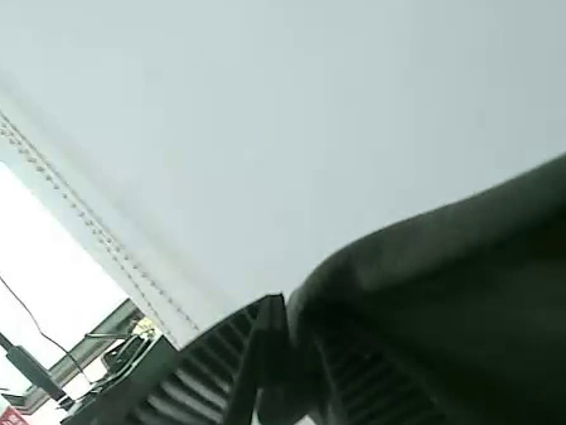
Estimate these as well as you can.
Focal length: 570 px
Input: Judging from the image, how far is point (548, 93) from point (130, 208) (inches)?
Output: around 21.1 inches
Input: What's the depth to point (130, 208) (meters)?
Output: around 0.748 meters
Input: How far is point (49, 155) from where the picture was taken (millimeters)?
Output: around 751 millimeters
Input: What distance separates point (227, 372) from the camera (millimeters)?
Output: around 105 millimeters
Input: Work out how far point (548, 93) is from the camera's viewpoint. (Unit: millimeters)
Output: around 654 millimeters
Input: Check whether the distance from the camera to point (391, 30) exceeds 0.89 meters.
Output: no
